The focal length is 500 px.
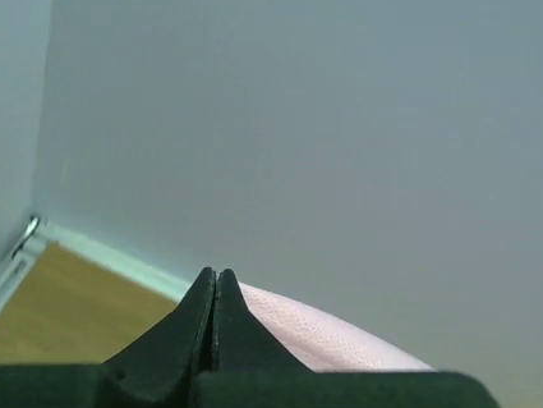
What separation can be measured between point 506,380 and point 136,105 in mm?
642

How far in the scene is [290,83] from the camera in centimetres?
49.7

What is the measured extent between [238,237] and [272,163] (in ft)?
0.445

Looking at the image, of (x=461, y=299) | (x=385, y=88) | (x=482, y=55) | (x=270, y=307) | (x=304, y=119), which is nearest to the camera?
(x=270, y=307)

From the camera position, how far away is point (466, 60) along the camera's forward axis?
450 millimetres

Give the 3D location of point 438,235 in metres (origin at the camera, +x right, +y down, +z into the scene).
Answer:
(0.192, 0.037, 0.588)

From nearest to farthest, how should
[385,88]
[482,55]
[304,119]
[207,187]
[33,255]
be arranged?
[482,55]
[385,88]
[304,119]
[207,187]
[33,255]

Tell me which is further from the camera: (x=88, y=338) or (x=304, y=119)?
(x=88, y=338)

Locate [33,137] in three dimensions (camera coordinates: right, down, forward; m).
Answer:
(-0.295, -0.083, 0.602)

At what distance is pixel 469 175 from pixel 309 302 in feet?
0.961

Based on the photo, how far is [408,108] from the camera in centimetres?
49.0

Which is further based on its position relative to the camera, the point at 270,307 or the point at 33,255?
the point at 33,255

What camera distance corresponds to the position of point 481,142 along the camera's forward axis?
1.641 ft

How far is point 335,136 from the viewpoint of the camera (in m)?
0.527

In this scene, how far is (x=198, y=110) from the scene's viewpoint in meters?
0.539

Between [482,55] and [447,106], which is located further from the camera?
[447,106]

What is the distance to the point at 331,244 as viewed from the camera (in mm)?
631

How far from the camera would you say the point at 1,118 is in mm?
496

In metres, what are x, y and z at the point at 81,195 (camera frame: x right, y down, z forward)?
(-0.260, -0.012, 0.666)

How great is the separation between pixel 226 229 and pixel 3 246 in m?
0.314

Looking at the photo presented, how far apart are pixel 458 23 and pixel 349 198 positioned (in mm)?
217

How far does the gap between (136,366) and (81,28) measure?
0.502m

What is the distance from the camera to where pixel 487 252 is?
59.0 cm
